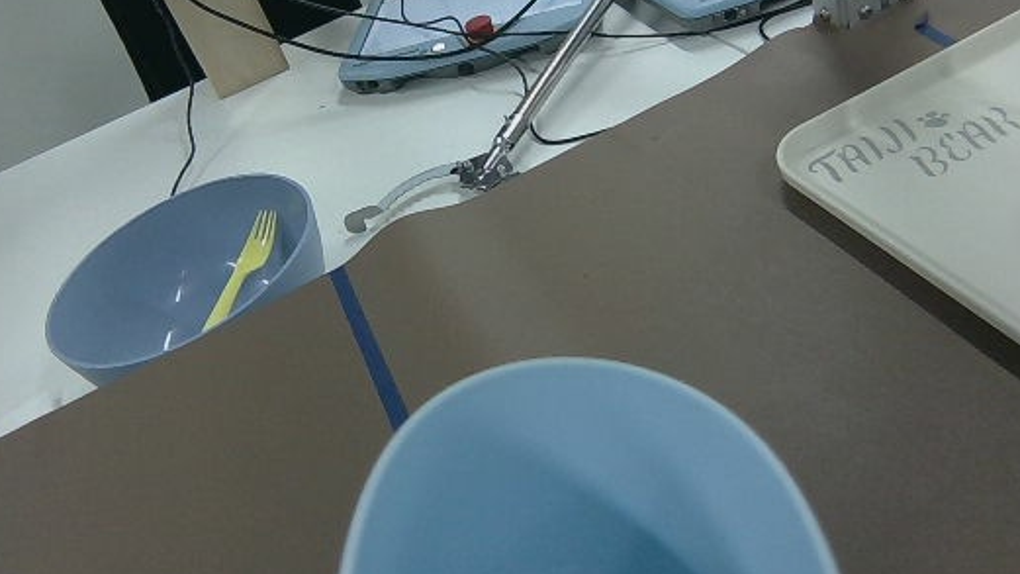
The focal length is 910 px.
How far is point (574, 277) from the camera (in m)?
0.489
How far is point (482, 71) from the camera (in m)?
0.936
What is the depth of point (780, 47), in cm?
60.9
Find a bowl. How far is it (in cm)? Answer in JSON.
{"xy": [138, 298], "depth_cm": 68.1}
